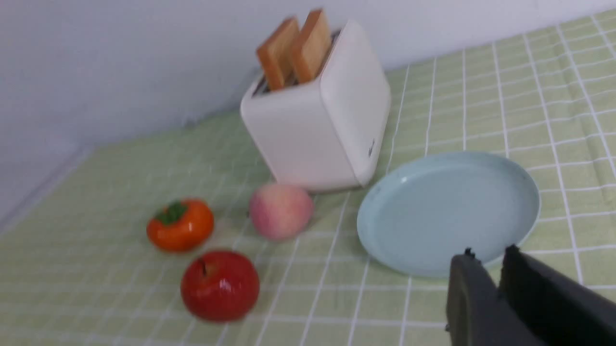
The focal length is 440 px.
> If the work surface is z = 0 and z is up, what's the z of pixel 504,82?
0.000 m
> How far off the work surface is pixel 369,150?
0.051 m
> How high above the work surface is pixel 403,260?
0.000 m
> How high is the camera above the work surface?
0.340 m
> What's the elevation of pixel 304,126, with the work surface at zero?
0.123 m
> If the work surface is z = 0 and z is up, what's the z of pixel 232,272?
0.063 m
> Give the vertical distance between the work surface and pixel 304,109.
0.143 m
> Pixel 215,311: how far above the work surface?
0.048 m
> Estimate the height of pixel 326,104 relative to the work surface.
0.141 m
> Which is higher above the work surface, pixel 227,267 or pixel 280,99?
Pixel 280,99
